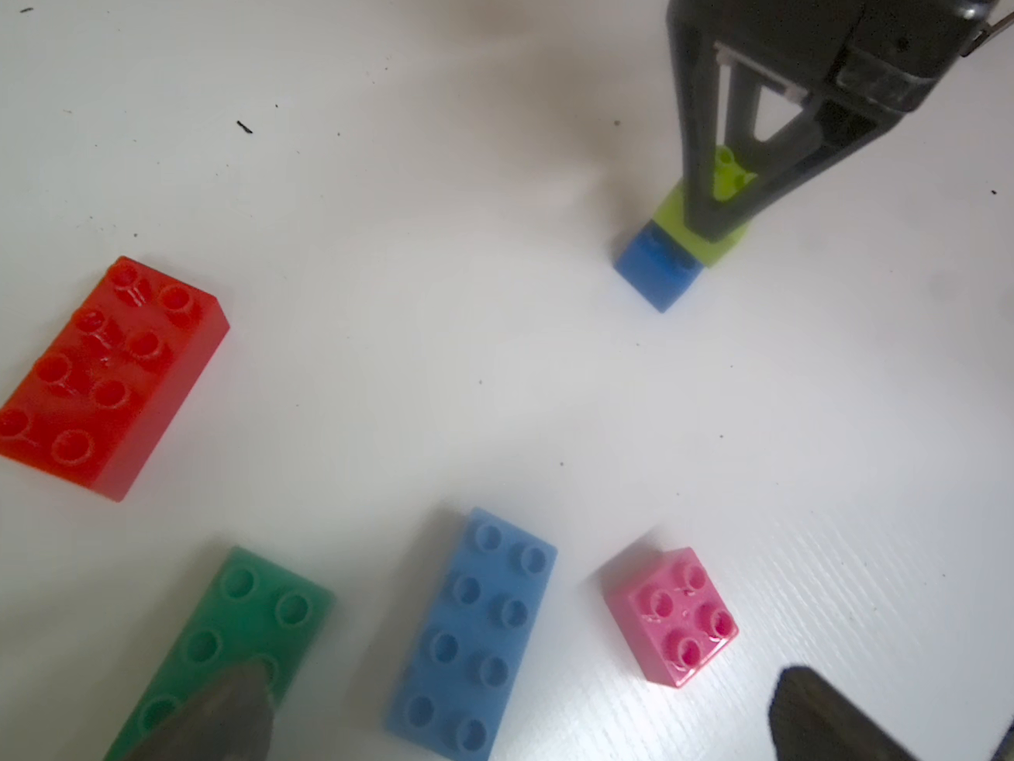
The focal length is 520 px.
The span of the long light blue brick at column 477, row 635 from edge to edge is three centimetres.
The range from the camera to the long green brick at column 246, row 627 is fourteen centimetres.
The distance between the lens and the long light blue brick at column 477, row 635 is fifteen centimetres.
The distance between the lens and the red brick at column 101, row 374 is fifteen centimetres.
